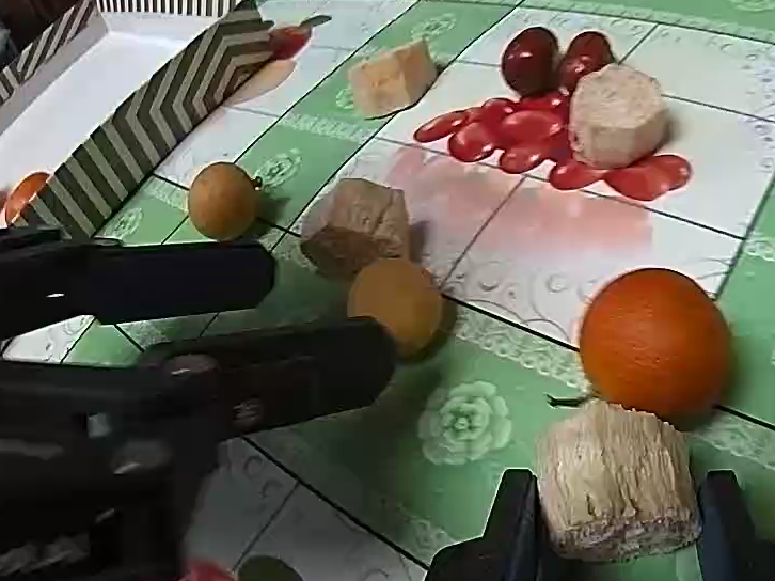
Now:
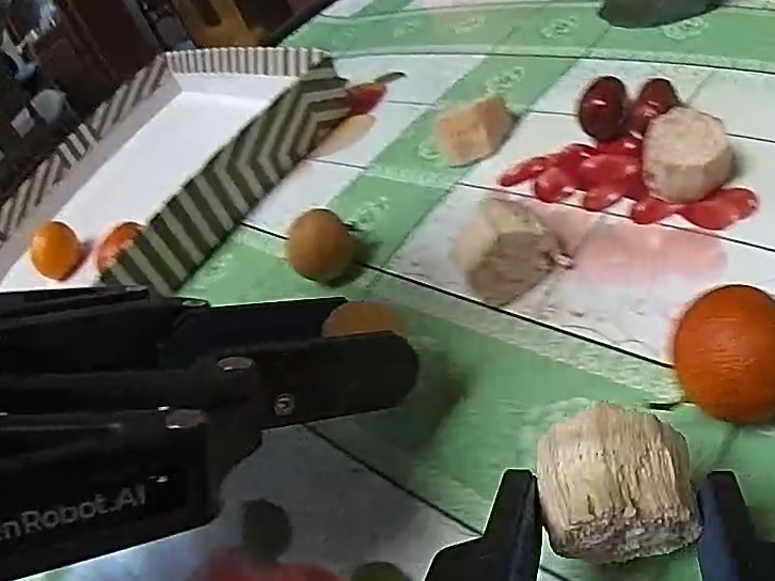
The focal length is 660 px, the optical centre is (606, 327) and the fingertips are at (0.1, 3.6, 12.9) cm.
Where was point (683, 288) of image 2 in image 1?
[602, 264]
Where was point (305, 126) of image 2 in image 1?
[223, 71]
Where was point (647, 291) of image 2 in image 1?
[562, 264]
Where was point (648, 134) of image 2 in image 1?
[577, 91]
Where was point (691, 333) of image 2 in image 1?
[607, 318]
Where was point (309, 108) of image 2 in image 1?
[227, 52]
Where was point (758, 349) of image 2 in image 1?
[682, 341]
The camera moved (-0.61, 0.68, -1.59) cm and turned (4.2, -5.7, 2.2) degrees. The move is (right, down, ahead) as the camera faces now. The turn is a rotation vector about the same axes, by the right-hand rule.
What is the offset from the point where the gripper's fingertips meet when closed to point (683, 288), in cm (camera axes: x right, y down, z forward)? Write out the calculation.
In image 1: (602, 264)
Lens distortion: small
Corrected for the turn = (602, 264) rotated by (-4.2, 5.7, -2.2) degrees = (666, 311)
Shift in y = 311 - 288 = 23 px
Pixels from centre = 311 - 327 = -16 px
Depth = (focal length * move down - pixels from centre * move ahead) / shift = (660 * 0.68 - (-16) * (-1.59)) / 23 = (448.8 - 25.44) / 23 = 423.36 / 23 = 18.4 cm
Right of the camera = (x - centre x) * depth / focal length = (683 - 606) * 18.4 / 660 = 2.1 cm
Down from the camera = (y - centre y) * depth / focal length = (288 - 327) * 18.4 / 660 = -1.1 cm
From the fingertips = (right, down, depth) - fingertips = (2.1, -1.1, 18.4) - (0.1, 3.6, 12.9) = (2.0, -4.7, 5.5) cm
Between the fingers? no
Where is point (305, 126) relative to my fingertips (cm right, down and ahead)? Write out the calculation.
In image 1: (223, 71)
Lens distortion: too large to triangulate
Depth: about 28.8 cm
Right of the camera: about -14.7 cm
Down from the camera: about -9.8 cm
From the fingertips = (right, down, depth) - fingertips = (-14.7, -9.8, 28.8) - (0.1, 3.6, 12.9) = (-14.8, -13.4, 15.9) cm
Between the fingers? no
